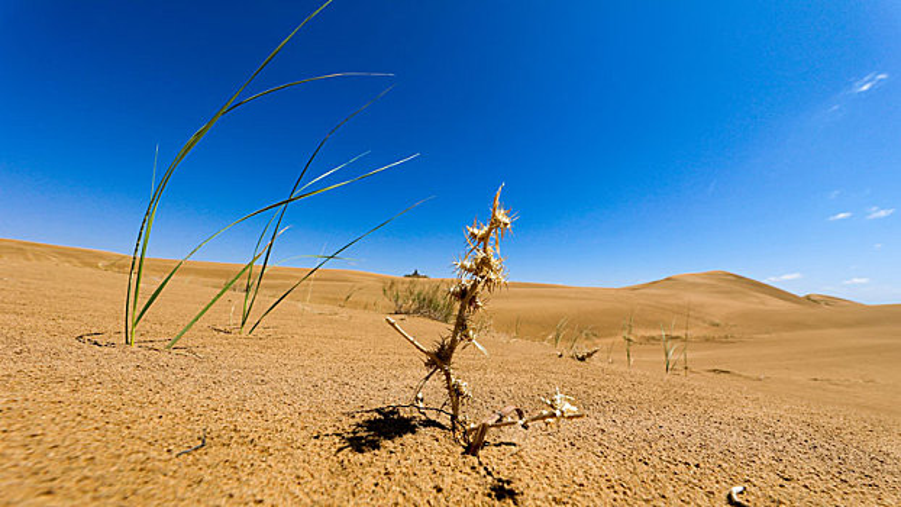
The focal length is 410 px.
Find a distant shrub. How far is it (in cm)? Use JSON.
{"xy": [420, 299], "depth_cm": 392.0}
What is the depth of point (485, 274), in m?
1.10
